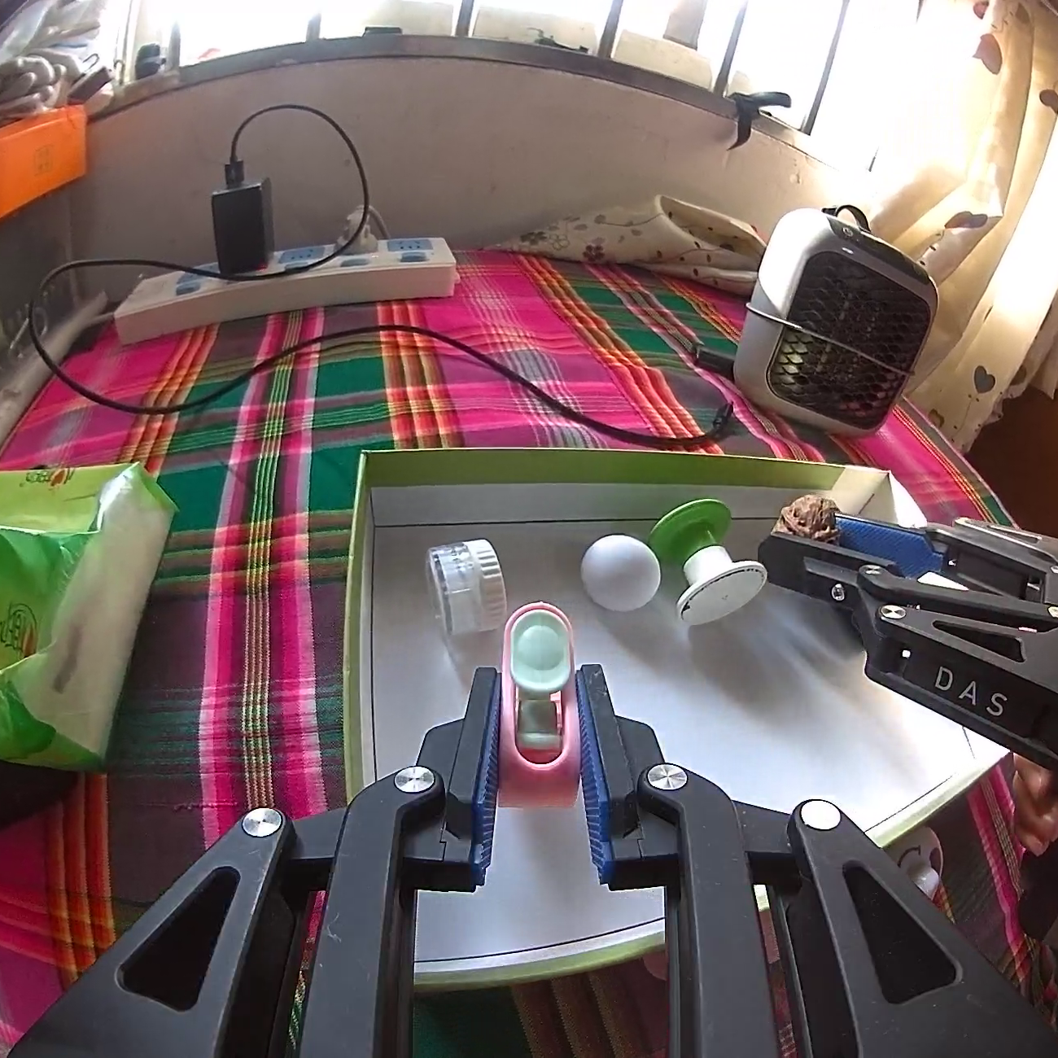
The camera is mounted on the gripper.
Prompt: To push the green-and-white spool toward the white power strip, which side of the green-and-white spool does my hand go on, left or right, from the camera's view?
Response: right

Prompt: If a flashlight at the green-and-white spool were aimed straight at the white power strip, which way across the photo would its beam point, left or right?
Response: left

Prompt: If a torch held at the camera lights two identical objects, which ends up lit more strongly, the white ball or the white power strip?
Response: the white ball

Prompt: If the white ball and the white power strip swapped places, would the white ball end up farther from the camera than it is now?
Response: yes

